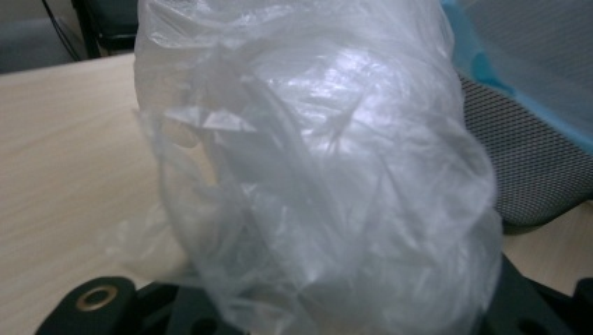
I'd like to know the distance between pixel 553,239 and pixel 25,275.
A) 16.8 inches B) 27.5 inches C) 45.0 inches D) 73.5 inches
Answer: A
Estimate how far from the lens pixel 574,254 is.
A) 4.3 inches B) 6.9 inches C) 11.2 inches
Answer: C
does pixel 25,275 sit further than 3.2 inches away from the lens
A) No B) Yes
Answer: B
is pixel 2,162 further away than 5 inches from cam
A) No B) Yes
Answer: B
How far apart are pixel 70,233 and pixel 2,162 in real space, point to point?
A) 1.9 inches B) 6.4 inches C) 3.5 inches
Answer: C
